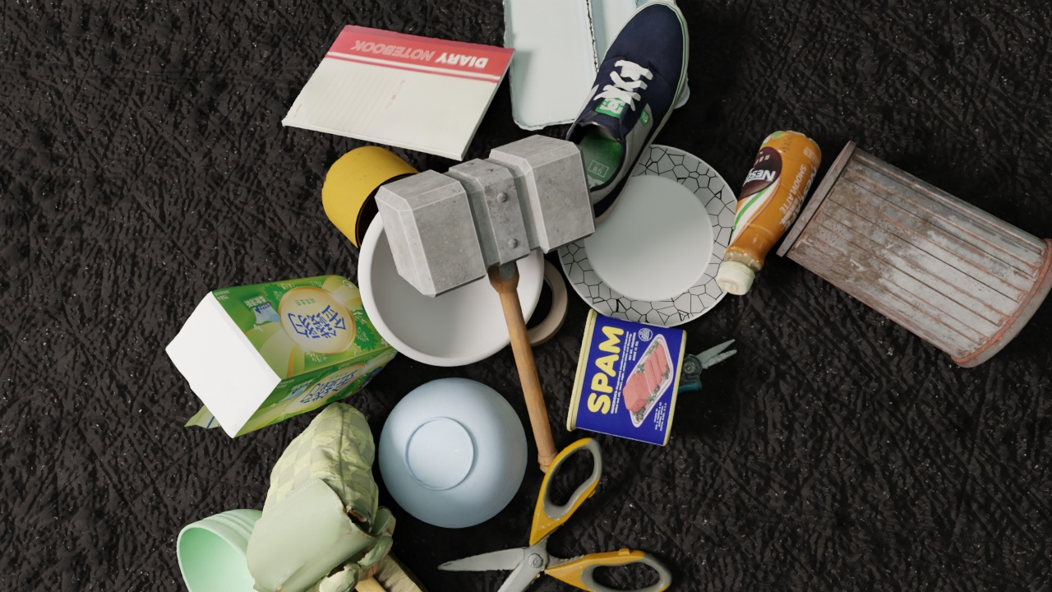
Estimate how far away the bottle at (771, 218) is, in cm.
73.1
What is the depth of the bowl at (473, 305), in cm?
71.1
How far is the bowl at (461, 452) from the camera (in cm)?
72.7
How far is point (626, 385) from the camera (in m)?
0.68
